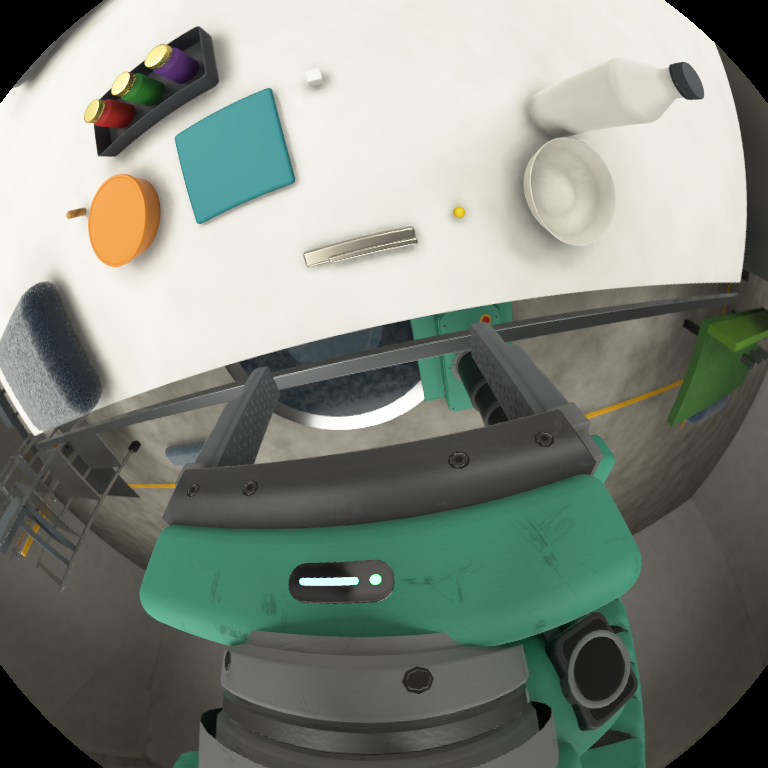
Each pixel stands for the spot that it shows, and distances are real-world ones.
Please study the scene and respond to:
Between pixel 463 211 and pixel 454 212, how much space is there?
1.4cm

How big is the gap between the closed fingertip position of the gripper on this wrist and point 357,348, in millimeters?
1246

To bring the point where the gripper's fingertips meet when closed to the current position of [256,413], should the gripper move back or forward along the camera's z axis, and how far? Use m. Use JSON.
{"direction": "back", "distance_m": 0.023}

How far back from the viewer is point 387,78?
254 millimetres

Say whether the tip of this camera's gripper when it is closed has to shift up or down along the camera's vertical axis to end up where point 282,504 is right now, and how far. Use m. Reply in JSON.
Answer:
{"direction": "down", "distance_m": 0.040}

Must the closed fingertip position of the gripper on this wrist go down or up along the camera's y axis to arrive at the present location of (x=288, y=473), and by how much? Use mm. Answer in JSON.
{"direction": "down", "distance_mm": 35}

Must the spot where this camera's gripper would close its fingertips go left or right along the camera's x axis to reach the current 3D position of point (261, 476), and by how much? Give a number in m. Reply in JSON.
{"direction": "left", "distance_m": 0.023}

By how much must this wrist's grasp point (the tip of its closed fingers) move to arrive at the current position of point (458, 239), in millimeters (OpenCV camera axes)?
(128, -220, 260)

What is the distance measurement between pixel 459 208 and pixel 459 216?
0.043ft

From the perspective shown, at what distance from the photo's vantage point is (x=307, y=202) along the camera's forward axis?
0.37m

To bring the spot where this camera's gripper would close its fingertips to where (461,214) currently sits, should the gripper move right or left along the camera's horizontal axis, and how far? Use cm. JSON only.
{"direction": "right", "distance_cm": 12.6}

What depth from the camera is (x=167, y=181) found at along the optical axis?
30.7 cm

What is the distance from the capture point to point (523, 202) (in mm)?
371

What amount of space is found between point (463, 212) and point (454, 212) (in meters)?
0.01

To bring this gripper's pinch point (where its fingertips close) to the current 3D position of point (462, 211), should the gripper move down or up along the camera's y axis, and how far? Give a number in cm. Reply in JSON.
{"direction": "up", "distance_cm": 24.9}

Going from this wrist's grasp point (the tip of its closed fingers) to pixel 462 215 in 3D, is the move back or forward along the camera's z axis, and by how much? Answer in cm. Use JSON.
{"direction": "forward", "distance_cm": 22.2}

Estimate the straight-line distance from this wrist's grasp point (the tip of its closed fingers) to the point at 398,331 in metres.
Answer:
1.21

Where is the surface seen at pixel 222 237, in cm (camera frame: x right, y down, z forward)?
(-27.1, -24.5, 38.4)

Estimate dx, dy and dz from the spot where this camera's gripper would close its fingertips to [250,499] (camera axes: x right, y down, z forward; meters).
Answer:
(-0.024, 0.041, -0.092)

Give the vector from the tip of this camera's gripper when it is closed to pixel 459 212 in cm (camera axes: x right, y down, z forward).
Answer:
(12.2, -24.7, 21.8)
